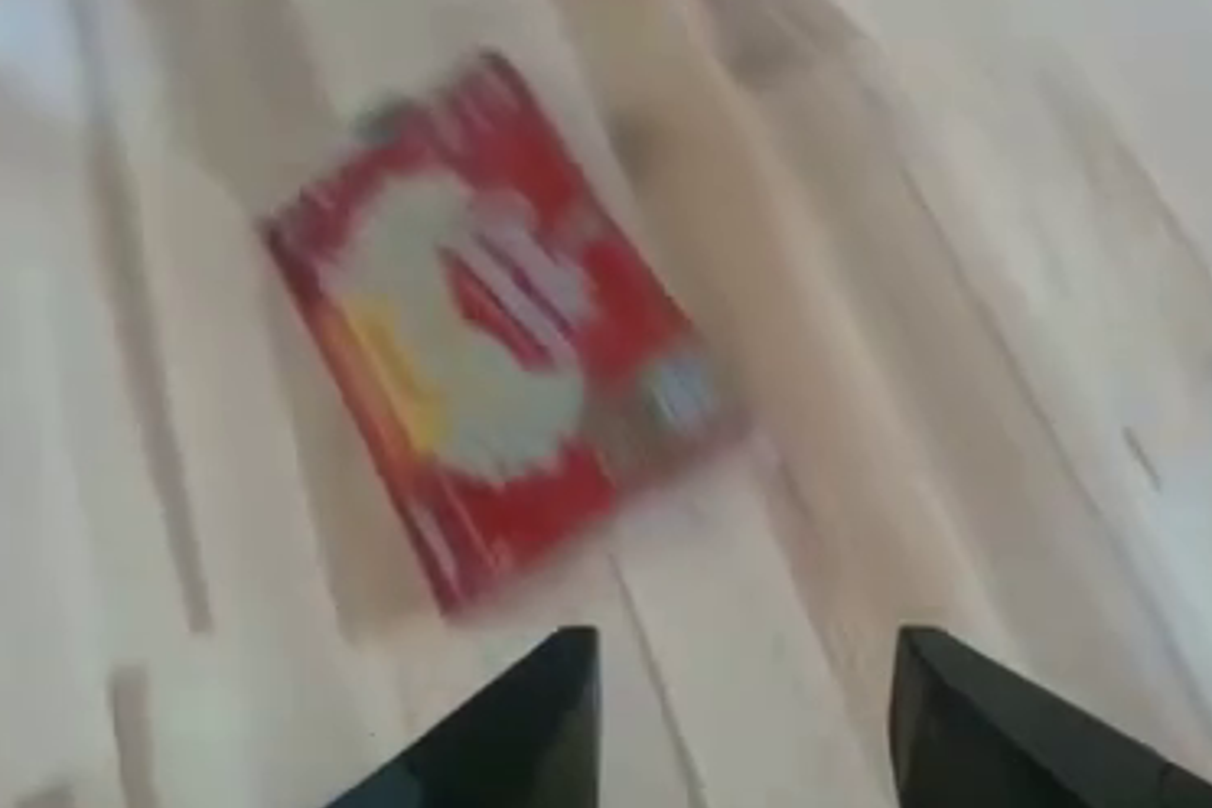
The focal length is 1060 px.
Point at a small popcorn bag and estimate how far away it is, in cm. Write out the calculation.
Position in the image: (522, 369)
Opposite edges: (351, 404), (627, 238)
Apparent size = √((627 - 351)² + (404 - 238)²) = 322 px
True size ≈ 10.0 cm
Depth = focal length · true size / apparent size = 1060 · 10.0 / 322 = 32.9 cm
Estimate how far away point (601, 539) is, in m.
0.288
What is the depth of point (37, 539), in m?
0.363
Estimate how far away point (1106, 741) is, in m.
0.078
